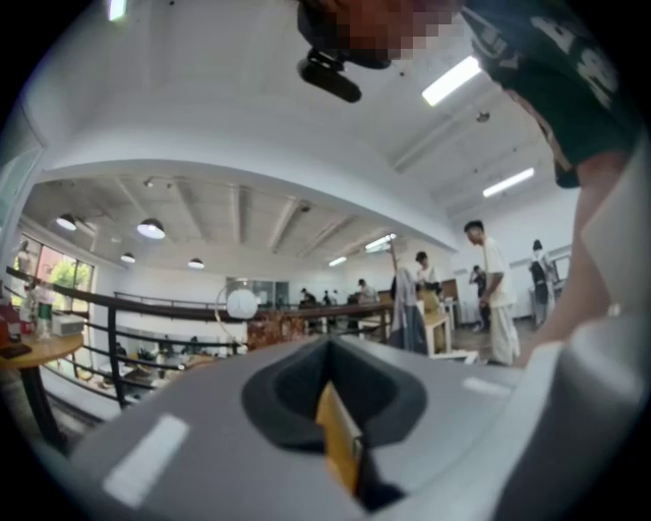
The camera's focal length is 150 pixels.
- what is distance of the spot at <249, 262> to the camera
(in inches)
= 226.6
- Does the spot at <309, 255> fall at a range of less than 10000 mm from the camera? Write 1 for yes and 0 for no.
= 1
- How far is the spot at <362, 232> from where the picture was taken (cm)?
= 502.2
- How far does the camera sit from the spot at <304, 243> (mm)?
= 5973
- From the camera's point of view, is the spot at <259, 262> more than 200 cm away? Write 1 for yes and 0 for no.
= 1
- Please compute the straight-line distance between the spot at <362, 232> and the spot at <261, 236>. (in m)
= 3.711
